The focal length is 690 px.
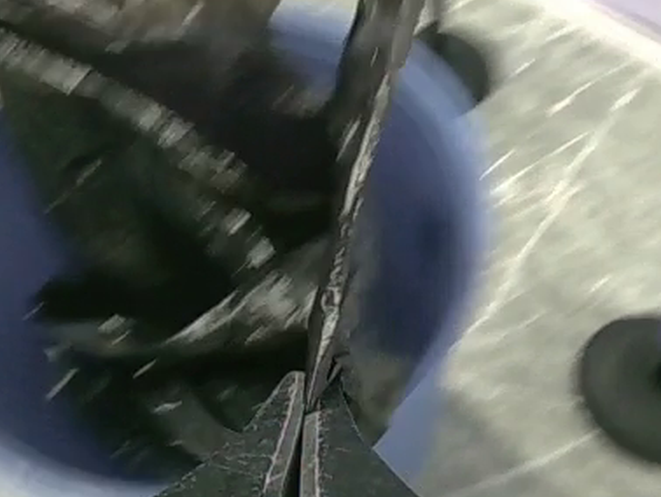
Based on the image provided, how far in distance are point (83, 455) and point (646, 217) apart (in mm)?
478

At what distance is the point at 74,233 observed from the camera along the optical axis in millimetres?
307

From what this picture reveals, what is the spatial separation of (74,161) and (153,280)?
6.2 cm

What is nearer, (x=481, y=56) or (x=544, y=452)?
(x=544, y=452)

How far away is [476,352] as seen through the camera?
526 millimetres

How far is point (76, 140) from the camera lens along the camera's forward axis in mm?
273

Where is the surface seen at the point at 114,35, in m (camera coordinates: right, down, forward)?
(-0.077, -0.075, 0.251)

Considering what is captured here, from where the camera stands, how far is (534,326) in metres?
0.532

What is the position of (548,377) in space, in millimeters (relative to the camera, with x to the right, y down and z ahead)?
(163, 97, 508)

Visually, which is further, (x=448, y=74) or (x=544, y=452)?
(x=448, y=74)

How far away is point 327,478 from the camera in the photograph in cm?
8.6

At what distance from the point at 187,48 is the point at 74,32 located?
4.0 cm

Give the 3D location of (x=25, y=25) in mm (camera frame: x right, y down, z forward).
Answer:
(-108, -79, 250)

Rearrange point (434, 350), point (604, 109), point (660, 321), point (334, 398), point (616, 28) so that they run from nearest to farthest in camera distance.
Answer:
point (334, 398), point (434, 350), point (660, 321), point (604, 109), point (616, 28)

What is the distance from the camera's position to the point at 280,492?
83 millimetres

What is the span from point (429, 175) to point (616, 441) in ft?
0.863

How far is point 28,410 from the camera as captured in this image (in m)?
0.299

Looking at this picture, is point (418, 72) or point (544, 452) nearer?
point (418, 72)

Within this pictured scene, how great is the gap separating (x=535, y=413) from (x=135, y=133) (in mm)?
362

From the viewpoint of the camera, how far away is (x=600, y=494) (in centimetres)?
45.8

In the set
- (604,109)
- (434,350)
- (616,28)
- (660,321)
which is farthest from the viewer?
(616,28)

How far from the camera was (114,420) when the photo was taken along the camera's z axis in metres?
0.322

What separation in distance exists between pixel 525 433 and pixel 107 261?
0.326m
